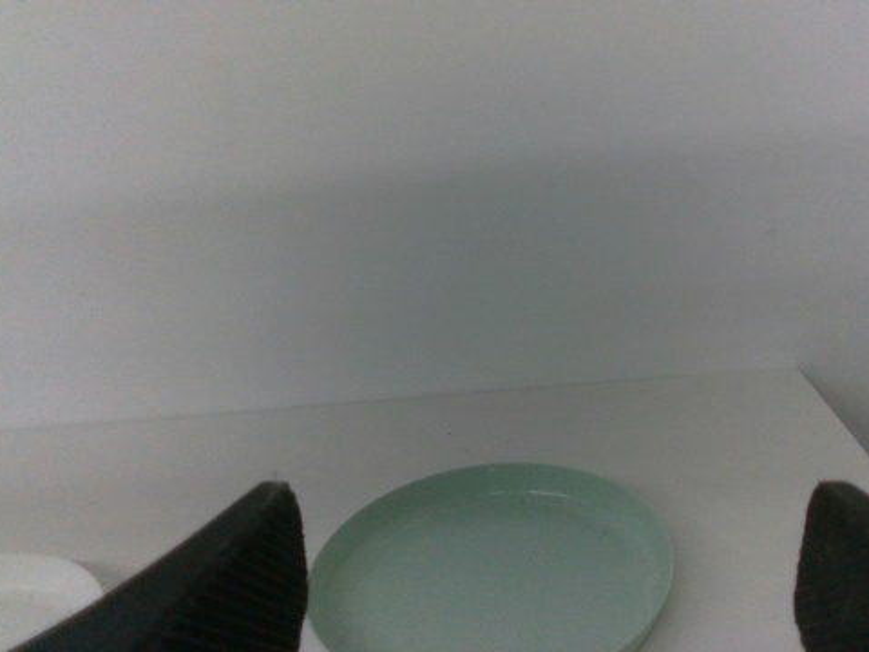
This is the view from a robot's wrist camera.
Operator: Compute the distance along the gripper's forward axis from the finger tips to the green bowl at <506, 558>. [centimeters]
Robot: around 28.3 cm
